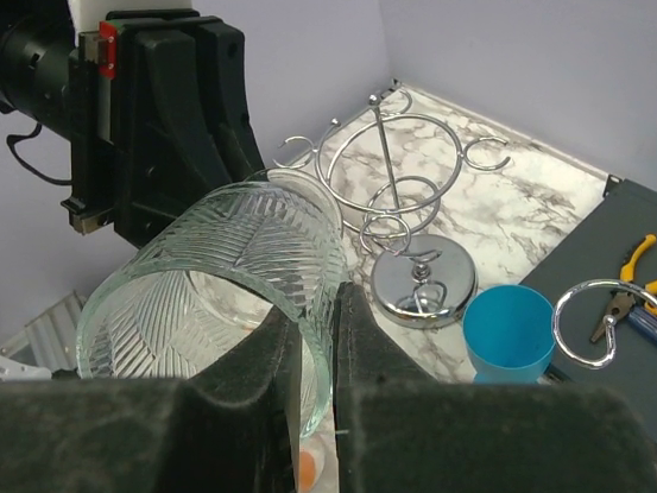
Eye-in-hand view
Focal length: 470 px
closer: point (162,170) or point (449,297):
point (162,170)
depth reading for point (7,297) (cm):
74.9
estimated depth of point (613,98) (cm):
60.3
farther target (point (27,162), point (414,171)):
point (414,171)
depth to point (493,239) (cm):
66.6
